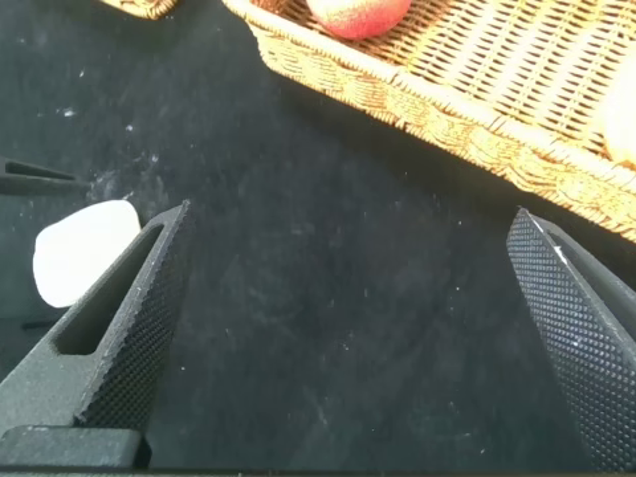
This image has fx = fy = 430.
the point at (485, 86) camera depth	26.7 centimetres
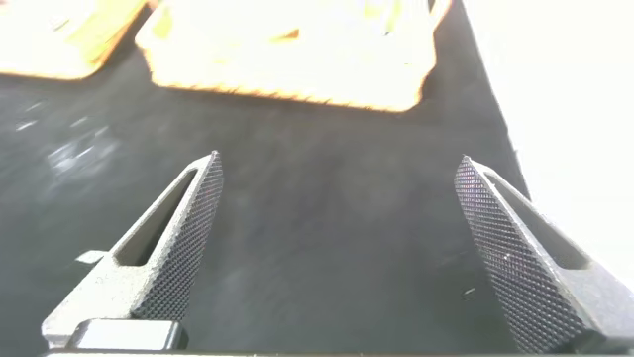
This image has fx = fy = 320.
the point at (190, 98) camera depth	47.0 centimetres
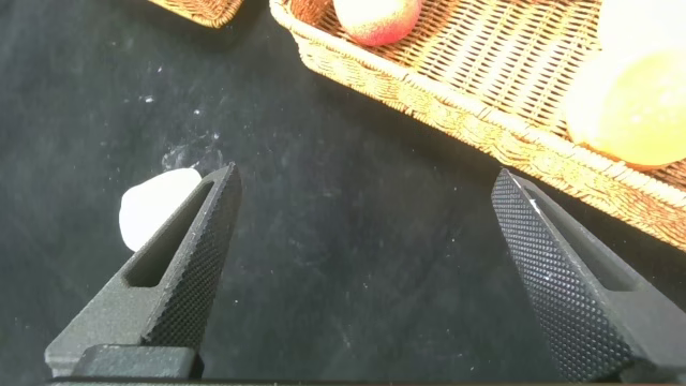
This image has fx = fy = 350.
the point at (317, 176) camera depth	30.6 centimetres
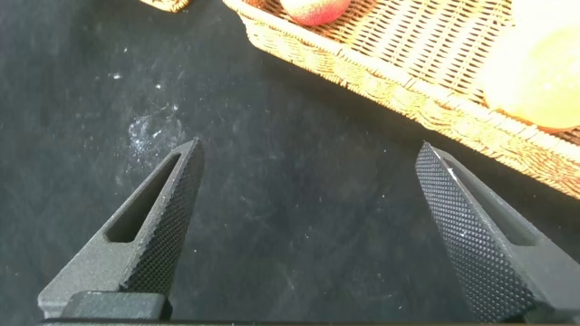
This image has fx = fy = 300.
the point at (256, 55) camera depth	31.5 centimetres
